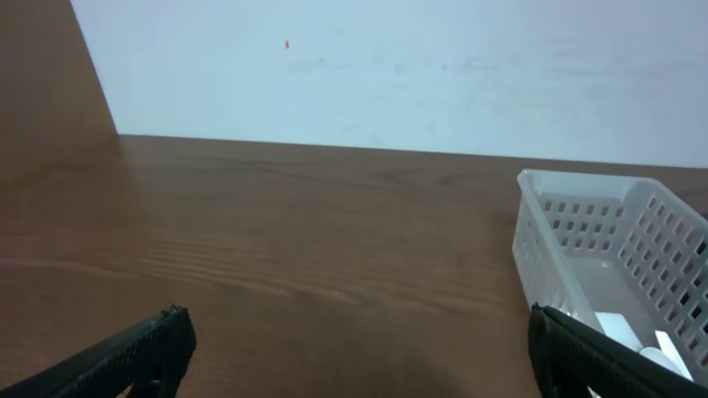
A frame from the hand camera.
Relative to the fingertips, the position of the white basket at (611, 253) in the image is higher.
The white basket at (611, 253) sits 38.0 cm from the gripper's fingertips.
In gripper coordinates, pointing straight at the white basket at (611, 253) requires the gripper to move down.
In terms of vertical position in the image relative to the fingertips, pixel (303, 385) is further down.
